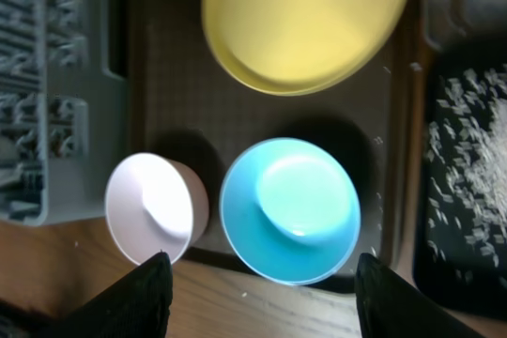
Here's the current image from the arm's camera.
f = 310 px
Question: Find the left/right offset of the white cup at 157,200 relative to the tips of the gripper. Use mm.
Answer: Left: 123 mm

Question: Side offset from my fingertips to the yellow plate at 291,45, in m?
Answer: Right: 0.028 m

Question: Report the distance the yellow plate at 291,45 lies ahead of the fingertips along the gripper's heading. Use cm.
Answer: 23.4 cm

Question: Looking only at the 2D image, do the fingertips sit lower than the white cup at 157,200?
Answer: Yes

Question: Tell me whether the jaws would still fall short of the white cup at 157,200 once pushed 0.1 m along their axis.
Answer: Yes

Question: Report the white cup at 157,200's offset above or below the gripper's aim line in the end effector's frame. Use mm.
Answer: Down: 113 mm

